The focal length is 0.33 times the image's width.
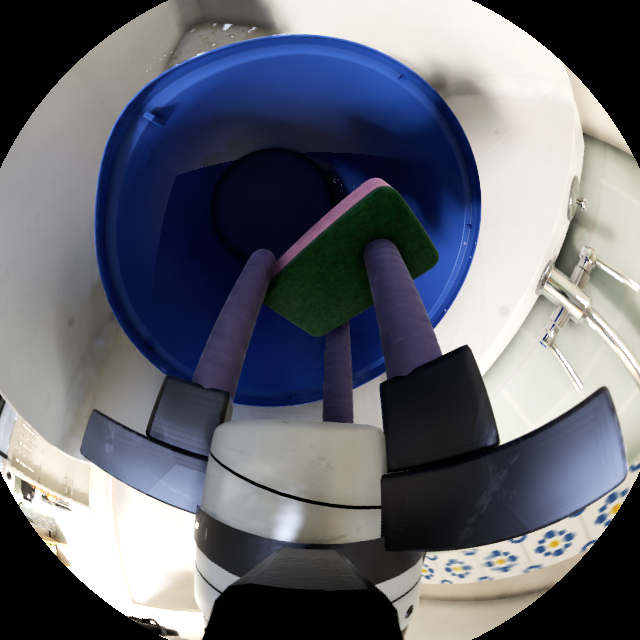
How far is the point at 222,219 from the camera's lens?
29.1cm

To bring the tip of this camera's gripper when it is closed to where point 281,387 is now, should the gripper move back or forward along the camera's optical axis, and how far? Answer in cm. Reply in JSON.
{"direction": "forward", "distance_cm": 6.2}

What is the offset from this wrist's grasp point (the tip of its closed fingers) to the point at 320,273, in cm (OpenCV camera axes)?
(-0.3, 1.0, -3.0)

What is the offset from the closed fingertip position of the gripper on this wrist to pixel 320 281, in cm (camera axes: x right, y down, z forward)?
(-0.3, 1.3, -2.6)

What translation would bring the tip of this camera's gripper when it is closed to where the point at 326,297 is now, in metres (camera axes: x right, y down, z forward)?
(0.001, 0.021, -0.018)

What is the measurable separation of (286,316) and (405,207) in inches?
3.58

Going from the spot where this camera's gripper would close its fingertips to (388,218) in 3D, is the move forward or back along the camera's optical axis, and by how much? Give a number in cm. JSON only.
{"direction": "back", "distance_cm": 5.4}

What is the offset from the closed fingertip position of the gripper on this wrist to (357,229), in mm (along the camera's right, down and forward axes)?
(14, -7, -49)

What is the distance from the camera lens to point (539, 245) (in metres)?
0.134

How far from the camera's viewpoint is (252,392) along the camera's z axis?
181 millimetres

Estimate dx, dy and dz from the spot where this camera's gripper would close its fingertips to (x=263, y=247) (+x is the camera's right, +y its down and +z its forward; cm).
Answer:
(-10.1, -9.2, 21.0)

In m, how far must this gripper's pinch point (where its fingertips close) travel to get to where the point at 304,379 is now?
0.124

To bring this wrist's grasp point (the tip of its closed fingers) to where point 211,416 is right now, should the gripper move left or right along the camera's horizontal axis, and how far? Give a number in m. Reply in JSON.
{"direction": "left", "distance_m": 0.036}

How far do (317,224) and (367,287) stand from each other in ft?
0.147

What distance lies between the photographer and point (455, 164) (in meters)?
0.110

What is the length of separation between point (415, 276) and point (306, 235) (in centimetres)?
6.4

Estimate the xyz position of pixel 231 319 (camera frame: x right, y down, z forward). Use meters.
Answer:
(-0.036, 0.000, 0.081)

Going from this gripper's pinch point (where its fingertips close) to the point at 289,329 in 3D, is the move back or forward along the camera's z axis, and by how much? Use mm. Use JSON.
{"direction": "forward", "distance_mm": 125}

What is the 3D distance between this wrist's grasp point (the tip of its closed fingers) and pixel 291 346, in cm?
12.9

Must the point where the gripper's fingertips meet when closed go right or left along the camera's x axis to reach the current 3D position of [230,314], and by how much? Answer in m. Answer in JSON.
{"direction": "left", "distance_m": 0.040}
